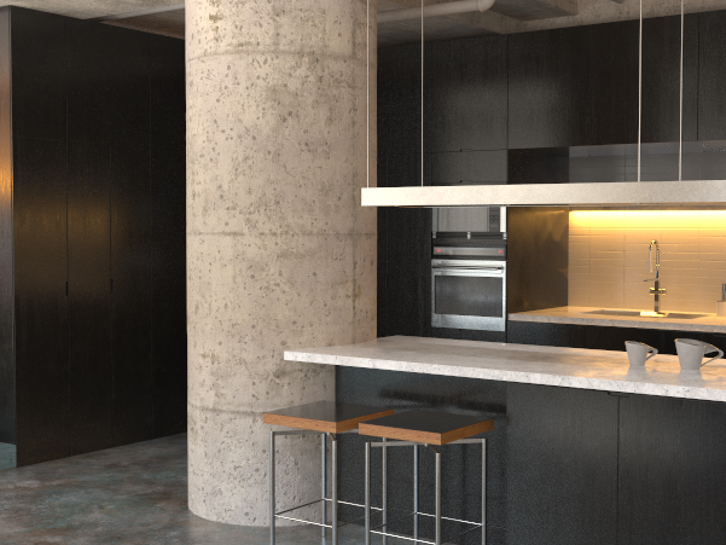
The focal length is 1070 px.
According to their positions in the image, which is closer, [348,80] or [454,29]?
[348,80]

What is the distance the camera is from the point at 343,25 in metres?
5.77

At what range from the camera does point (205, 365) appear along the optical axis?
5.87 m

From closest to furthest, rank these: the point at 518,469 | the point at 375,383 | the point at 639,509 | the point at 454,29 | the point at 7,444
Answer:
the point at 639,509 < the point at 518,469 < the point at 375,383 < the point at 7,444 < the point at 454,29

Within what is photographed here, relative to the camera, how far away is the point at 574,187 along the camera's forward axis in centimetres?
477

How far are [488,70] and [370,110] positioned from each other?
2.22 meters

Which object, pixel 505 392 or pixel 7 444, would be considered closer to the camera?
pixel 505 392

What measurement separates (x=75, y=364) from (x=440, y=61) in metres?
3.48

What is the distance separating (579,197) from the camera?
476 centimetres

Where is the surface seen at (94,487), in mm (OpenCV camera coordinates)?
(-1628, 1311, 6660)

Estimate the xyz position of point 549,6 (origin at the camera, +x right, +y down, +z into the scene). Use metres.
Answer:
(1.45, -2.08, 8.29)

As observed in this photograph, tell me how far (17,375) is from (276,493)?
2388 millimetres

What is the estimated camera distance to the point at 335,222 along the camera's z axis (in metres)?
5.77

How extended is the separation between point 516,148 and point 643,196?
3.30 meters

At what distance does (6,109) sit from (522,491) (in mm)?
4380

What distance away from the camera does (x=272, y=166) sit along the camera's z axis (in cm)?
566

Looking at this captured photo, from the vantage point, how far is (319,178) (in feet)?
18.8

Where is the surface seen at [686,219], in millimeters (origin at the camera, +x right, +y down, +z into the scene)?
(2482, -408, 8070)

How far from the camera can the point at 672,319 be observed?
7407 mm

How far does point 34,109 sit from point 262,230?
8.00 feet

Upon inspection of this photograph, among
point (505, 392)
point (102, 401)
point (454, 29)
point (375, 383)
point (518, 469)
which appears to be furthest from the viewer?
point (454, 29)

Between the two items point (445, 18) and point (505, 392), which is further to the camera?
point (445, 18)

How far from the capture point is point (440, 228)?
8.26 meters
